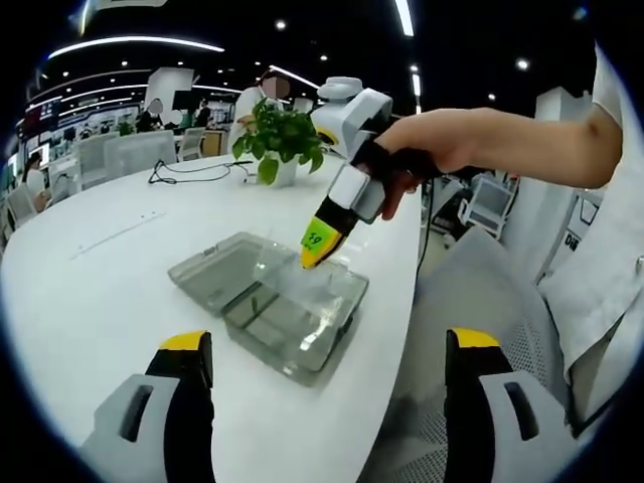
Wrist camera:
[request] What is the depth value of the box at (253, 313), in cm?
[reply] 24.1 centimeters
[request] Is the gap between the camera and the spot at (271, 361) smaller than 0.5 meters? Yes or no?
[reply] Yes
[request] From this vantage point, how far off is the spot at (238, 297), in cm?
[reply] 21.8 centimeters
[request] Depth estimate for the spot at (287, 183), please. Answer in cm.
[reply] 74.0 centimeters
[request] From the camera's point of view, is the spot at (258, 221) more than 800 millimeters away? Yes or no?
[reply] No
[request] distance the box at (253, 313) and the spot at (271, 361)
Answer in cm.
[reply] 6.9 centimeters
